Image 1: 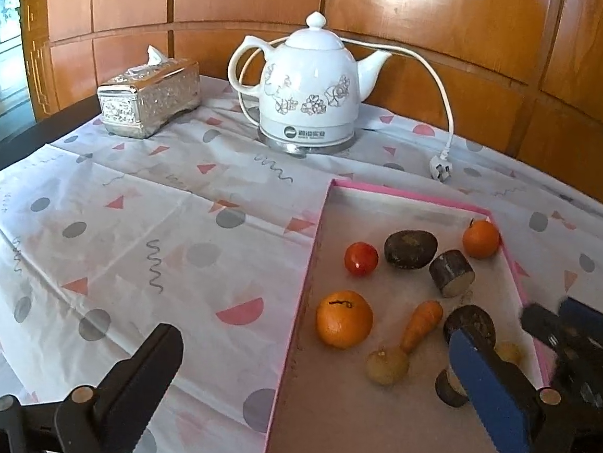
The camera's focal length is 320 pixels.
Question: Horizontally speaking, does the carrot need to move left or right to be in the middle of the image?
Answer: left

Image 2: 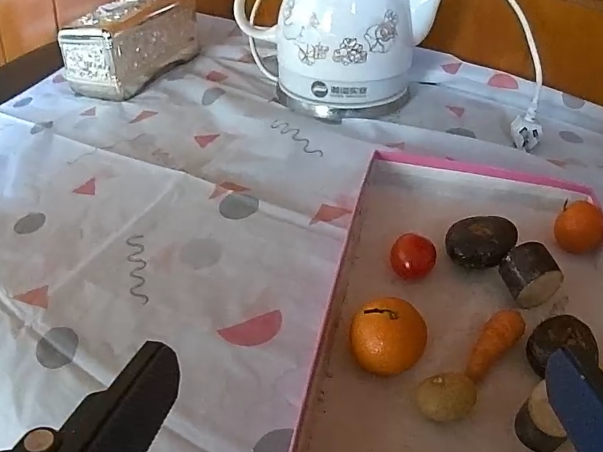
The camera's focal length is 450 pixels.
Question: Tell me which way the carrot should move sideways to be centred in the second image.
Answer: left

